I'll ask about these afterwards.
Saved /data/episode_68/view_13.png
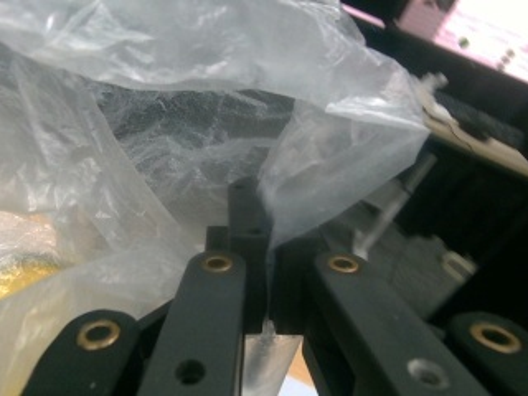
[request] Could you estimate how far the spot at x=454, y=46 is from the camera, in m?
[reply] 1.21 m
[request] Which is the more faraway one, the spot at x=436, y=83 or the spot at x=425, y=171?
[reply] the spot at x=425, y=171
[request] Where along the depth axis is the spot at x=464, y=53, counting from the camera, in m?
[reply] 1.21 m
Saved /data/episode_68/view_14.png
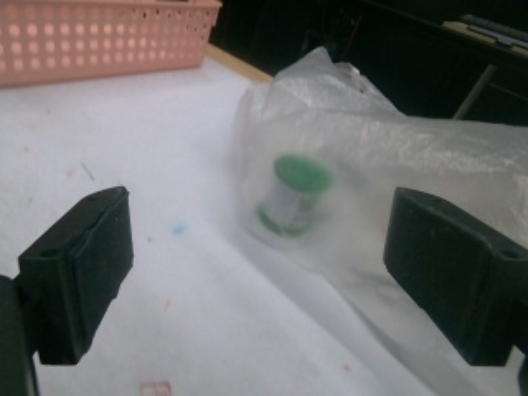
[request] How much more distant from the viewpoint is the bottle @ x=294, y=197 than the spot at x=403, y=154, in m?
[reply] 0.03 m
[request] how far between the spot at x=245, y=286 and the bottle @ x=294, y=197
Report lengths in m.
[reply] 0.06 m
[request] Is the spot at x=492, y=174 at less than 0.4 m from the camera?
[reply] yes
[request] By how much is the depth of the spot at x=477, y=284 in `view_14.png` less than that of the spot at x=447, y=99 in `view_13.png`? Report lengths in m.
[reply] 1.10 m
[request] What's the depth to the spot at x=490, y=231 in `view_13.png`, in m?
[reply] 1.50 m
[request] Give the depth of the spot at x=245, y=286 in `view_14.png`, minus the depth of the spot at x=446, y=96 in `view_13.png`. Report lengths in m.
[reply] -0.98 m
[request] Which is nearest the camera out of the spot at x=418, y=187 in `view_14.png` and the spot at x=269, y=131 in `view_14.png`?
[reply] the spot at x=418, y=187 in `view_14.png`
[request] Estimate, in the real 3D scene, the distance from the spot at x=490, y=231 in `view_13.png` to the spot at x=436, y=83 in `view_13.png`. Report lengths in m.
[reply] 0.74 m
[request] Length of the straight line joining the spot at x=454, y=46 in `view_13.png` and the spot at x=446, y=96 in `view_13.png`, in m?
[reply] 0.17 m
